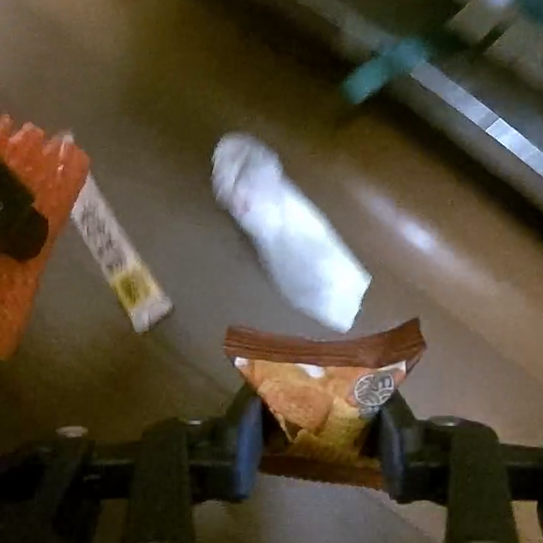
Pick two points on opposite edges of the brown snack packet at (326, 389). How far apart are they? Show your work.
Actual size ≈ 3.5 cm
Edge pixels: (324, 341), (330, 479)
Size in pixels = √((330 − 324)² + (479 − 341)²) = 138 px
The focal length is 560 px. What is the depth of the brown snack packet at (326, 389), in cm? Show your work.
Depth = focal length × actual size / size in pixels = 560 × 3.5 / 138 = 14.2 cm
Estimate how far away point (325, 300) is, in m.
0.392
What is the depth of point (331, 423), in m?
0.128
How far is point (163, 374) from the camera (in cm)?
36.4
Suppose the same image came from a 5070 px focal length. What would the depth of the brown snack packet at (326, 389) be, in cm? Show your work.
Depth = focal length × actual size / size in pixels = 5070 × 3.5 / 138 = 128.6 cm
